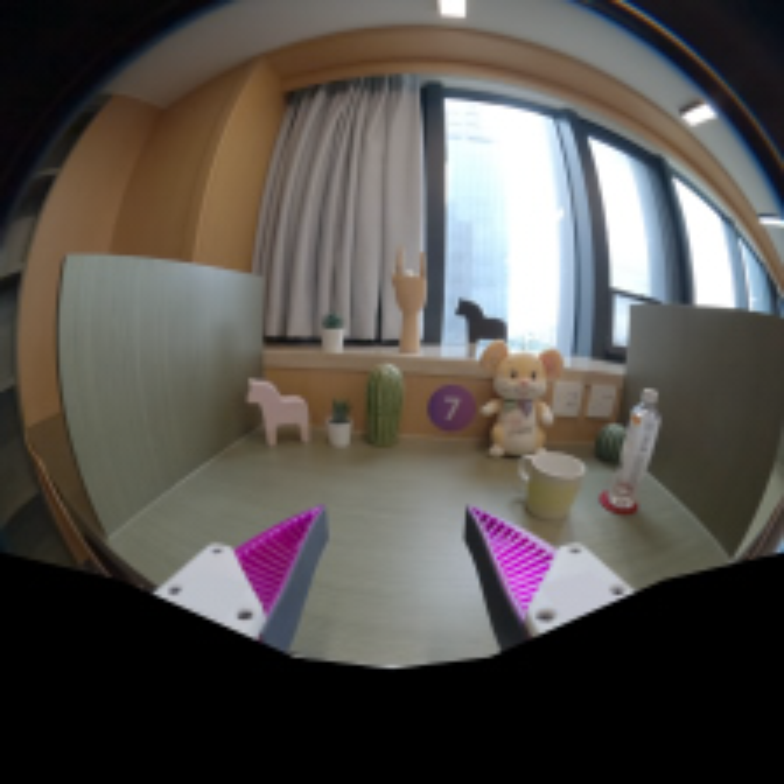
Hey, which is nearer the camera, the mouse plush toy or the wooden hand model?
That would be the mouse plush toy.
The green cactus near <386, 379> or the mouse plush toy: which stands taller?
The mouse plush toy is taller.
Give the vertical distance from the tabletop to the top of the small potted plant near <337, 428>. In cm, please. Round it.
It reaches 10 cm.
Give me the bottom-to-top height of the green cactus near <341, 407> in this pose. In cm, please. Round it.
I'd say 10 cm.
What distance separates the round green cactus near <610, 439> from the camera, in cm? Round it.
That's 58 cm.
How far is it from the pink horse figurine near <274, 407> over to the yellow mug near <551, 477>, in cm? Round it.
approx 57 cm
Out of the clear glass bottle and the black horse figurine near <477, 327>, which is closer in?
The closer one is the clear glass bottle.
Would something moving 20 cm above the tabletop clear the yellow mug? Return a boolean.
true
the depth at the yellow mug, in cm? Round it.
Depth: 39 cm.
